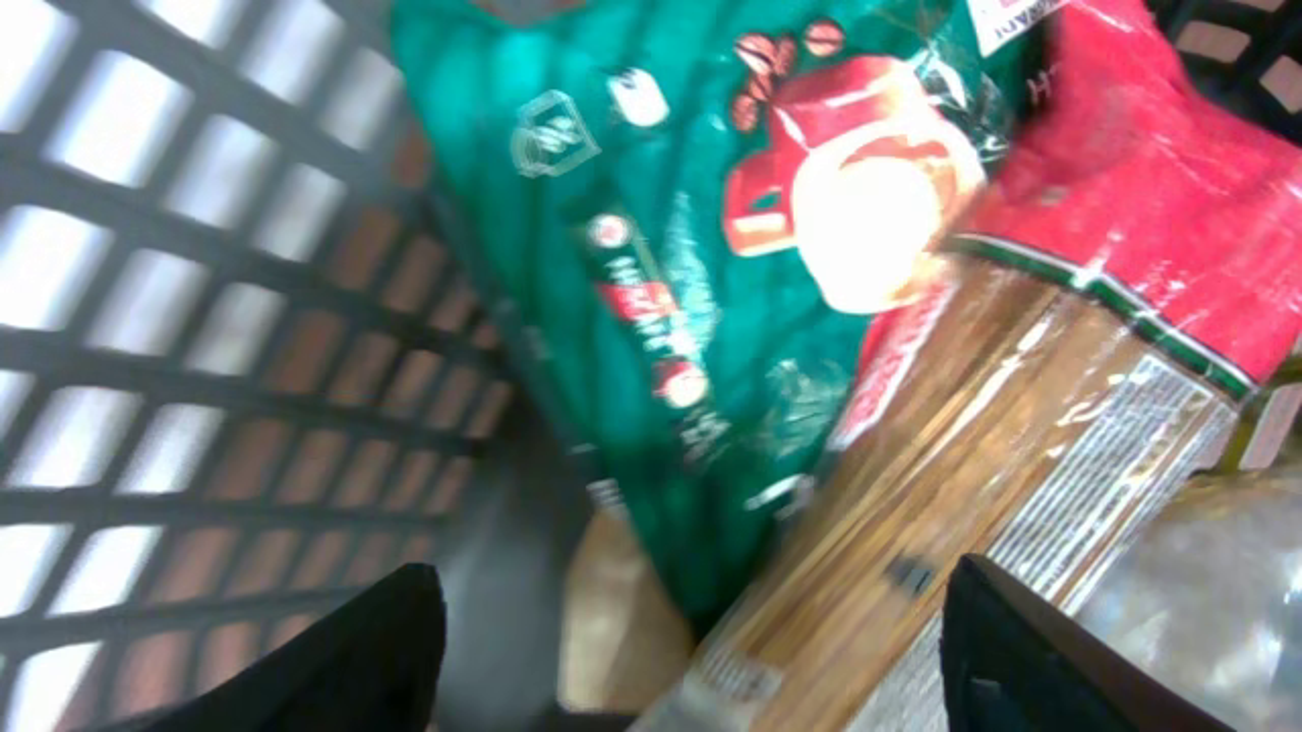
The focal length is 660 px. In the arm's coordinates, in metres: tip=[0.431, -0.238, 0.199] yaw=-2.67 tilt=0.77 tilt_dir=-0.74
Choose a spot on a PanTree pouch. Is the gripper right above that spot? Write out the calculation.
PanTree pouch: pixel (1095, 332)
Where the gripper would land: (756, 572)
Error right in the picture: about 0.085 m
Error up in the picture: about 0.056 m
Picture right, in the arm's axes = (cos(yaw), sin(yaw)) = (cos(-2.67), sin(-2.67)) = (-0.891, -0.454)
Picture up, in the arm's axes = (-sin(yaw), cos(yaw)) = (0.454, -0.891)
Move = error right * picture right + error up * picture up = 0.085 * (-0.891, -0.454) + 0.056 * (0.454, -0.891) = (-0.050, -0.088) m
New position = tip + move = (0.431, -0.238) + (-0.050, -0.088) = (0.381, -0.326) m
Length of the move = sqrt((-0.050)^2 + (-0.088)^2) = 0.101 m
Lined up (within 0.02 m)? 0.101 >= 0.02, so no
